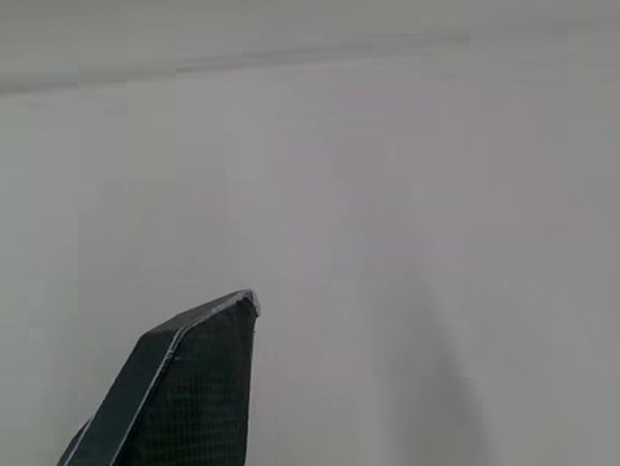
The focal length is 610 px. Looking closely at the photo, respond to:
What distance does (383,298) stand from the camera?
17.3 cm

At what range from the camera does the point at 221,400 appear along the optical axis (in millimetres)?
85

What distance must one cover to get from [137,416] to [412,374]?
10.3 centimetres

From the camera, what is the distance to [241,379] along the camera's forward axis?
0.10 meters

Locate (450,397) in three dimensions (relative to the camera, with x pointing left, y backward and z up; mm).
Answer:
(-36, -152, -42)

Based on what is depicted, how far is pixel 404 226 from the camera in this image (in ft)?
0.62

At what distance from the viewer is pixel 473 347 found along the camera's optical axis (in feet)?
0.53

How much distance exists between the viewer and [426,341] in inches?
6.41

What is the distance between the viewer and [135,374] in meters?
0.07

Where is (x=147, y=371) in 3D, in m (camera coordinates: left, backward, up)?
(0.019, -0.072, -0.016)

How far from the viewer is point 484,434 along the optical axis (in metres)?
0.14

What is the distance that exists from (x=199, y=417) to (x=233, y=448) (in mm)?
12

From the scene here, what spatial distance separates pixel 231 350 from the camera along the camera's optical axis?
0.304 feet

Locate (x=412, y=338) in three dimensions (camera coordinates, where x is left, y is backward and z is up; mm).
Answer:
(-28, -164, -29)
